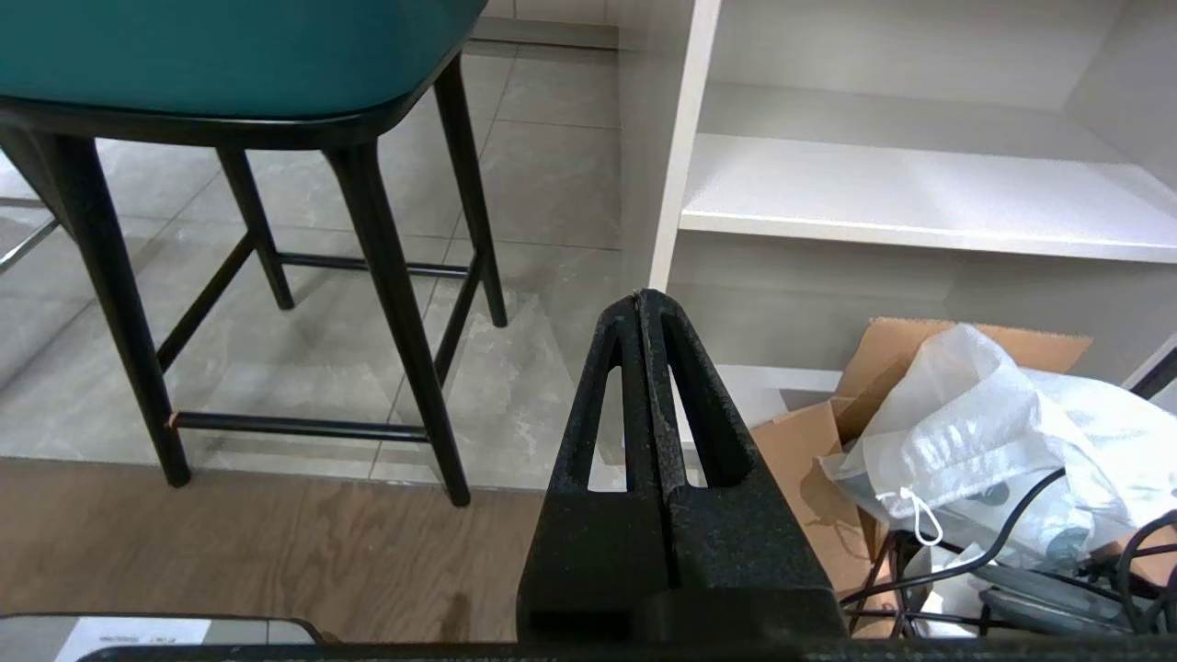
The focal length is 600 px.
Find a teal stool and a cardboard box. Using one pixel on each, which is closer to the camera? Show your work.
Teal stool: pixel (234, 76), depth ≈ 42.5 cm
Cardboard box: pixel (806, 435), depth ≈ 69.8 cm
Depths: 42.5 < 69.8
Answer: teal stool
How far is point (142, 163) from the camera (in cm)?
145.6
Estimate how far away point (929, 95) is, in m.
0.785
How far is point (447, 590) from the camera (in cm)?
74.5
